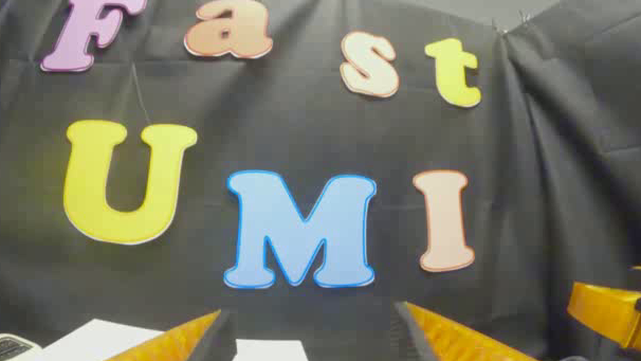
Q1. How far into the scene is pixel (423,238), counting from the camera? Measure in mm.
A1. 867 millimeters

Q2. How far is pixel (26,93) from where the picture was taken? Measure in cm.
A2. 63.1 centimeters

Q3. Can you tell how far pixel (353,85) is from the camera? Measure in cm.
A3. 89.5 centimeters

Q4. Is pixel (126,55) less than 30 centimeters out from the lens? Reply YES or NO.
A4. NO

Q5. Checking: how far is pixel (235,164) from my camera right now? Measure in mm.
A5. 781 millimeters

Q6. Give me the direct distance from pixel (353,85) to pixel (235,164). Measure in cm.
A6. 40.6 centimeters

